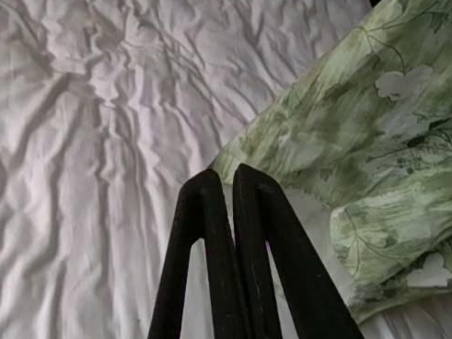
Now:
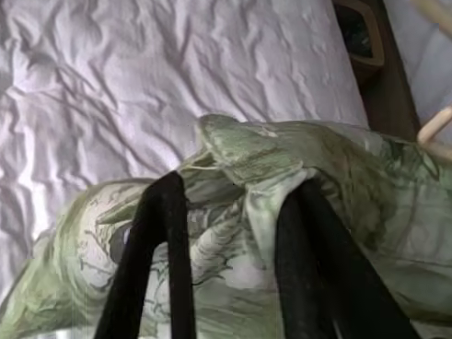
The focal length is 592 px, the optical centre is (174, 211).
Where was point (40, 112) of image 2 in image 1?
[147, 57]
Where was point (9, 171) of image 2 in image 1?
[122, 95]
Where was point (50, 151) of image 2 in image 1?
[154, 85]
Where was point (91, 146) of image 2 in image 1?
[185, 87]
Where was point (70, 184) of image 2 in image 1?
[168, 112]
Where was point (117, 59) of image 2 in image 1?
[206, 32]
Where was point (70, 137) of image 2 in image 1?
[170, 78]
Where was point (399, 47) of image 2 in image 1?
hidden
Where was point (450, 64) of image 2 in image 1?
out of view
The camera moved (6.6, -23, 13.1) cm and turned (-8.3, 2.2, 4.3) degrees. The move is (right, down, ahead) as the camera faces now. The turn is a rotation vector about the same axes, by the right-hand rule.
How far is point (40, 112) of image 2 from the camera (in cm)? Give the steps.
Same point in image 1: (147, 57)
Lens distortion: small
Without the rotation = (147, 57) rotated by (8.3, -2.2, -4.3) degrees = (107, -36)
Shift in y = -36 - 112 = -148 px
Pixels from centre = -36 - 211 = -247 px
Depth = (focal length * move down - pixels from centre * move ahead) / shift = (592 * (-23) - (-247) * 13.1) / (-148) = (-13616 - (-3235.7)) / (-148) = -10380.3 / (-148) = 70.1 cm
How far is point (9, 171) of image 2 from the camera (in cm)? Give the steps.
Same point in image 1: (122, 95)
Lens distortion: small
Without the rotation = (122, 95) rotated by (8.3, -2.2, -4.3) degrees = (84, 7)
Shift in y = 7 - 171 = -164 px
Pixels from centre = 7 - 211 = -204 px
Depth = (focal length * move down - pixels from centre * move ahead) / shift = (592 * (-23) - (-204) * 13.1) / (-164) = (-13616 - (-2672.4)) / (-164) = -10943.6 / (-164) = 66.7 cm
